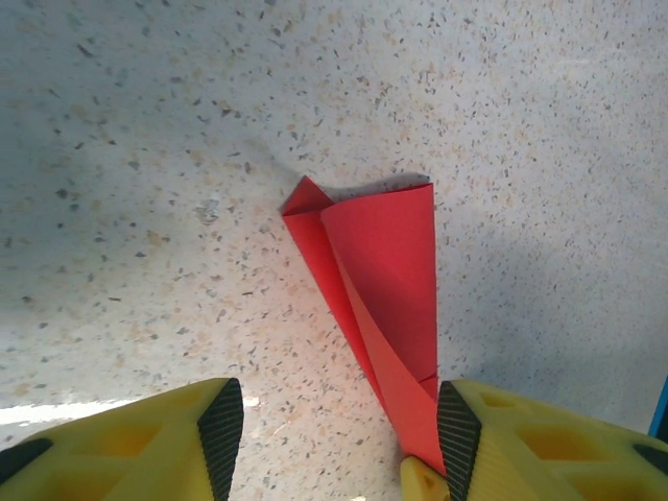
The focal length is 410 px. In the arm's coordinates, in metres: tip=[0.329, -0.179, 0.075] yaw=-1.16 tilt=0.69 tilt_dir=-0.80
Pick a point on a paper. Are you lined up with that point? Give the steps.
Paper: pixel (367, 247)
Going straight down, the gripper lands at: (227, 310)
Gap right in the image ≈ 0.063 m
Gap up in the image ≈ 0.014 m
Image right, in the arm's axes = (cos(yaw), sin(yaw)) = (cos(-1.16), sin(-1.16)) = (0.399, -0.917)
Image up, in the arm's axes = (-sin(yaw), cos(yaw)) = (0.917, 0.399)
Move = gap right · image right + gap up · image up = 0.063 · (0.399, -0.917) + 0.014 · (0.917, 0.399) = (0.038, -0.052) m
Target = tip + move = (0.329, -0.179) + (0.038, -0.052) = (0.367, -0.231) m
Distance to move = √(0.038² + (-0.052)²) = 0.064 m
Lined up (within 0.02 m)? 0.064 ≥ 0.02, so no
